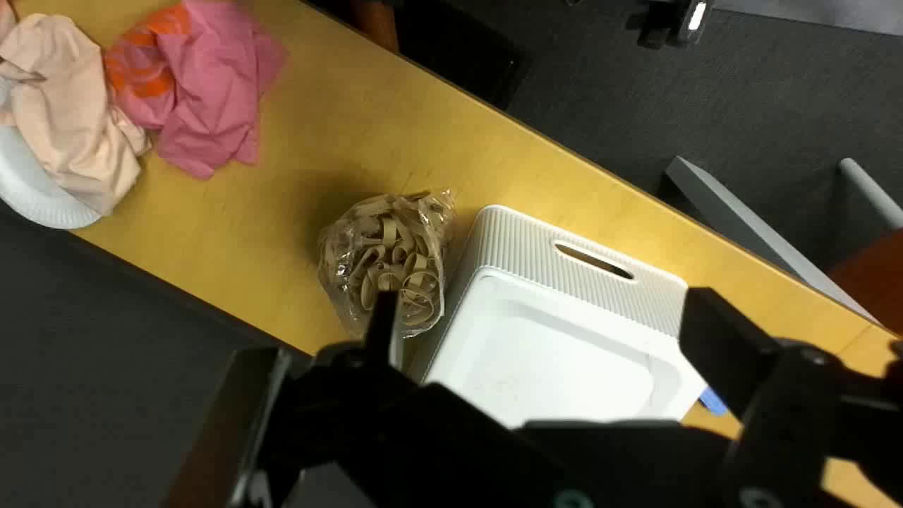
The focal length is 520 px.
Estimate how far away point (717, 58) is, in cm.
118.2
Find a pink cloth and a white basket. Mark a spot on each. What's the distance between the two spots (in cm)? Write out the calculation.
Pink cloth: pixel (192, 64), depth: about 59.3 cm
White basket: pixel (550, 346), depth: about 54.7 cm
Gap across the image: about 51.0 cm
Depth gap = 59.3 - 54.7 = 4.6 cm
Distance = sqrt(gap across the image^2 + depth gap^2) = sqrt(51.0^2 + 4.6^2) = 51.2 cm
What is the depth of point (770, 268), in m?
0.63
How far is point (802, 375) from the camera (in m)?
0.10
